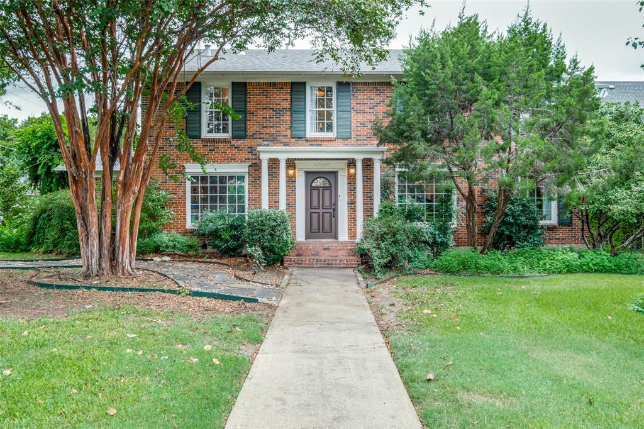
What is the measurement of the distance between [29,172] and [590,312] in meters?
19.2

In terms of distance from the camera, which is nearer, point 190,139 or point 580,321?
point 580,321

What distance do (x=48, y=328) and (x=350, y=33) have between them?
6.84 meters

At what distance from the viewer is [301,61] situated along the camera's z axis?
42.5ft

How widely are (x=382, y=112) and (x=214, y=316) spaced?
8409mm

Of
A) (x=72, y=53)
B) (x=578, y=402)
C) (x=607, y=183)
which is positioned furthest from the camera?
(x=607, y=183)

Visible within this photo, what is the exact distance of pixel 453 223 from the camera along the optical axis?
38.6ft

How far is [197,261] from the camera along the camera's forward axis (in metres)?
10.6

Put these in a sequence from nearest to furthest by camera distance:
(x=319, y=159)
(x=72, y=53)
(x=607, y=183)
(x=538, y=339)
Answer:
1. (x=538, y=339)
2. (x=72, y=53)
3. (x=607, y=183)
4. (x=319, y=159)

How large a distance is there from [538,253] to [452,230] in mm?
2159

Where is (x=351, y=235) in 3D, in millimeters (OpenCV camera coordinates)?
(858, 618, 11977)

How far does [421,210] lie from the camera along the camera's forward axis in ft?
38.1

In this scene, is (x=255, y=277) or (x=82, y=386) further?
(x=255, y=277)

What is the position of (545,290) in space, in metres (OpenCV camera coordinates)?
(4.01, 1.37, 7.32)

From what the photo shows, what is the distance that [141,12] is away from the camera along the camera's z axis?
6660mm

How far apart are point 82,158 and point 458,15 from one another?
882 centimetres

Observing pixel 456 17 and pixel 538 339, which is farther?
pixel 456 17

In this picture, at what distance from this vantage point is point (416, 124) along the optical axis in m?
9.38

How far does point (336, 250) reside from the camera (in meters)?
10.8

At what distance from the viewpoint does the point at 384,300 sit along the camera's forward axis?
699cm

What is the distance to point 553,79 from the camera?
368 inches

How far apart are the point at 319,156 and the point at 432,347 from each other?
7.60m

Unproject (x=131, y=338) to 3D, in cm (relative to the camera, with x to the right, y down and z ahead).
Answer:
(-206, 134, 443)
